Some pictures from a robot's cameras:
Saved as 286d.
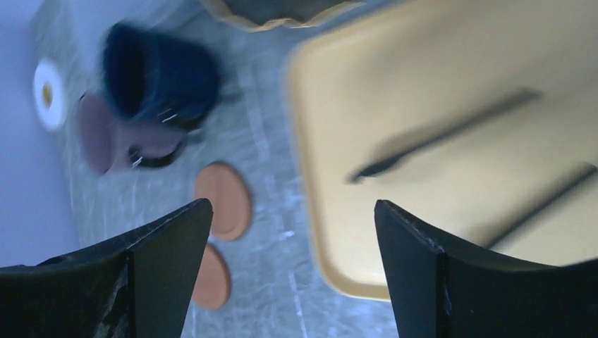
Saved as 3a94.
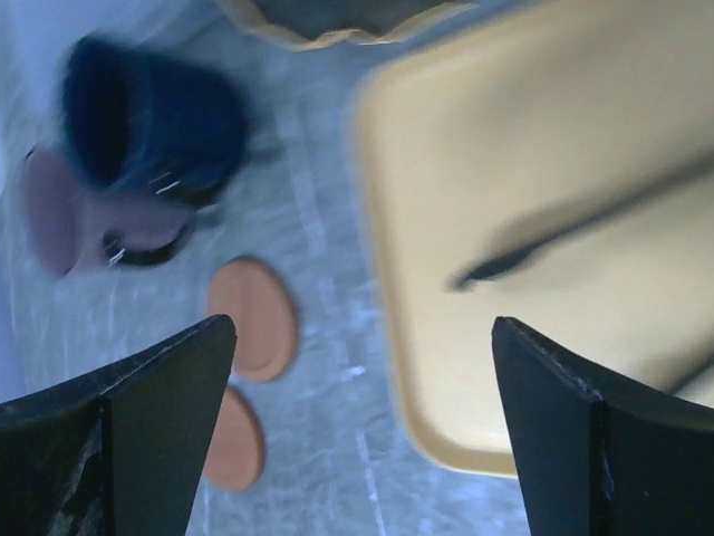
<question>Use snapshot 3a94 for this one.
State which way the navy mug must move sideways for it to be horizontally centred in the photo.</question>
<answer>Right.</answer>
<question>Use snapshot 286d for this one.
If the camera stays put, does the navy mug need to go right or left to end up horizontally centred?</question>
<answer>Right.</answer>
